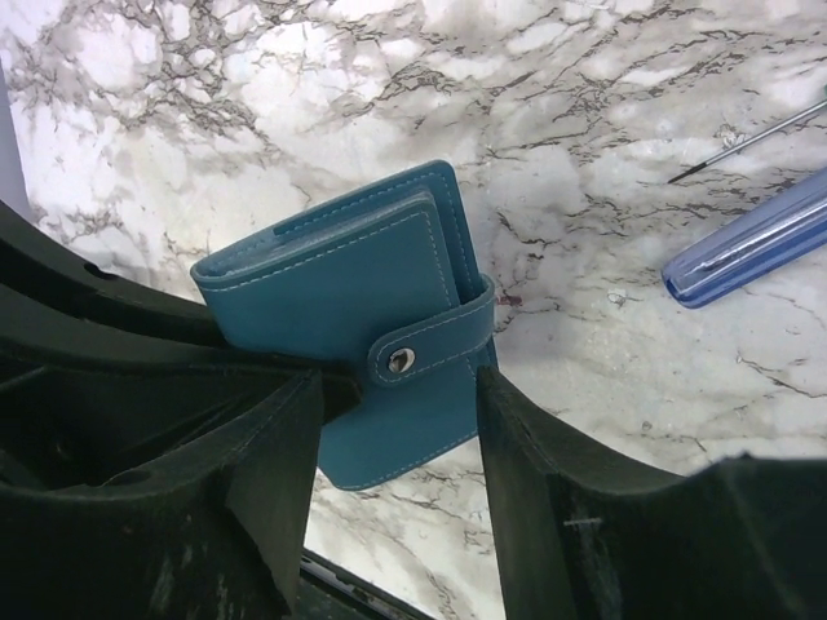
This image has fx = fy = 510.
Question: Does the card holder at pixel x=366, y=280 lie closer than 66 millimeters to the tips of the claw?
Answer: Yes

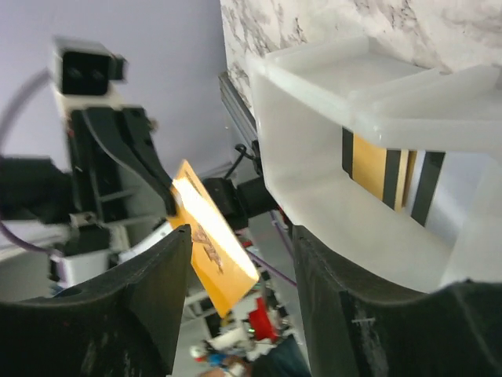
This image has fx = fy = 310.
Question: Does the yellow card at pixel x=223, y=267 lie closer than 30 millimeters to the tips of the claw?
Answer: No

